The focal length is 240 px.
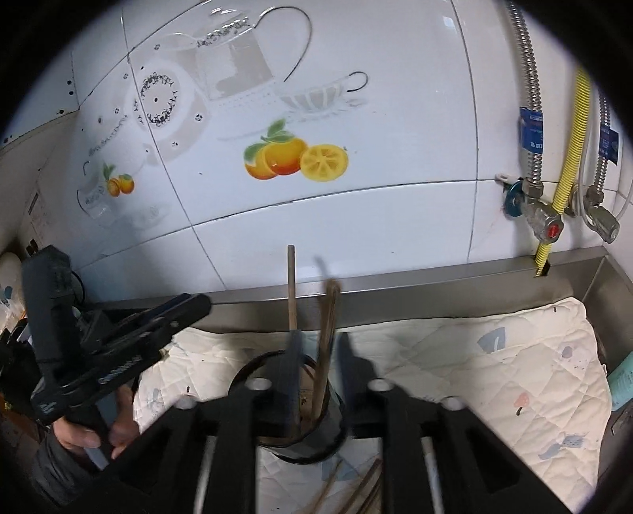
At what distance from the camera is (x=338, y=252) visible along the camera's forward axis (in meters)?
0.28

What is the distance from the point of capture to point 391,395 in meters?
0.07

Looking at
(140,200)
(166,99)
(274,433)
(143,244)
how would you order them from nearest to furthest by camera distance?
(274,433), (166,99), (140,200), (143,244)

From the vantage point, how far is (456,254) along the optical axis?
0.846 ft

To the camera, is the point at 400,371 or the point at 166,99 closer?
the point at 166,99

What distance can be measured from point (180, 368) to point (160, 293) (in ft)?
0.46

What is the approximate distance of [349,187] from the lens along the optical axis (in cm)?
22.4

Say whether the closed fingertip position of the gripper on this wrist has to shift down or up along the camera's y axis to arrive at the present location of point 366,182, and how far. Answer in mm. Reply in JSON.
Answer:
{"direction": "up", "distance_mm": 123}

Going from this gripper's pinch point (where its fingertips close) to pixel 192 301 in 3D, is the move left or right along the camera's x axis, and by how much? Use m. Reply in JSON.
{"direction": "left", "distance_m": 0.099}

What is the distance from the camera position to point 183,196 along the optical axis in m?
0.24

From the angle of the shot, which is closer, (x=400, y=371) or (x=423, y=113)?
(x=423, y=113)

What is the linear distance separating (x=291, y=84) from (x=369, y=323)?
0.28 m

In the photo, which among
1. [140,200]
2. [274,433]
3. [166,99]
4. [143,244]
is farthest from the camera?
[143,244]

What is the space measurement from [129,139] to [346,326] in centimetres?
37.0

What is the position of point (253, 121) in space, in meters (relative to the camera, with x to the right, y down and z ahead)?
(-0.059, -0.139, 0.187)

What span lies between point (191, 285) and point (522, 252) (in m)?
0.48

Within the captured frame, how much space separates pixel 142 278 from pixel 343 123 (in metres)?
0.39

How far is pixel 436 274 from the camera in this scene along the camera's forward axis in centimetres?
26.3

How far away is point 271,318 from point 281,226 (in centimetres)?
13.0

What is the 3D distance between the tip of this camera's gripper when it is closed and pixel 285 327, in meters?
0.21

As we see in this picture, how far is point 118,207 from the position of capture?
25.4 centimetres

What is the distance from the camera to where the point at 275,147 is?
0.667ft

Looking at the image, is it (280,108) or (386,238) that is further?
(386,238)

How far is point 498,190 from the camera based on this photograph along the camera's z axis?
0.20 metres

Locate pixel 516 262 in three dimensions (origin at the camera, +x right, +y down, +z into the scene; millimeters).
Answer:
(259, -13, 238)

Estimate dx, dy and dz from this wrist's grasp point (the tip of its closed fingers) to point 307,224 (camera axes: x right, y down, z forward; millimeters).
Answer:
(-11, -87, 127)

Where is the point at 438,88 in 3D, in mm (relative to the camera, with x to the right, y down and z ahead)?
(106, -161, 147)
